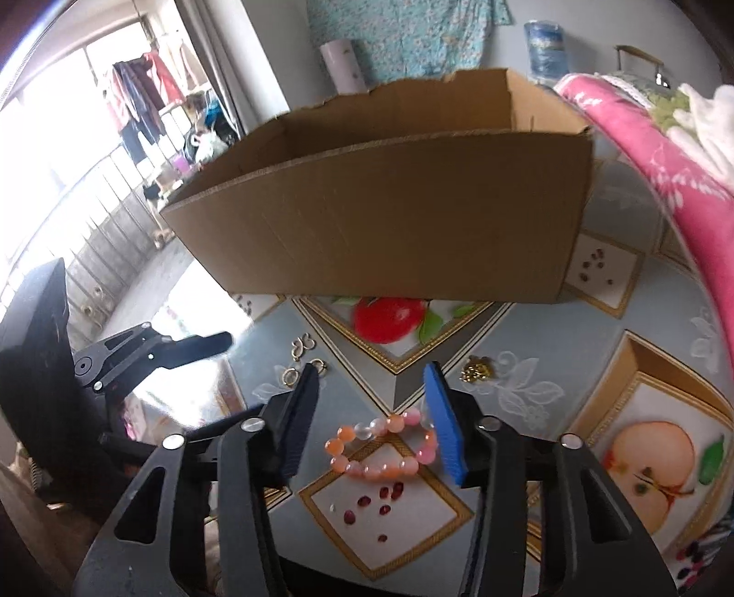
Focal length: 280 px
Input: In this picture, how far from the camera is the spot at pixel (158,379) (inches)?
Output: It's roughly 8.9 inches from the lens.
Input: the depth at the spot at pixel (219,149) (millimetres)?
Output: About 1273 millimetres.
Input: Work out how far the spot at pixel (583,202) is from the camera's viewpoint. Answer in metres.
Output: Close to 0.096 metres.
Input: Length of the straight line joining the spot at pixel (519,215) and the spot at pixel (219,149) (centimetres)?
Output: I get 172.2 centimetres.
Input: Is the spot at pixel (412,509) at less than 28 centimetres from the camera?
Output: yes
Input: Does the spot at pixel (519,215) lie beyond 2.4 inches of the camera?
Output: yes
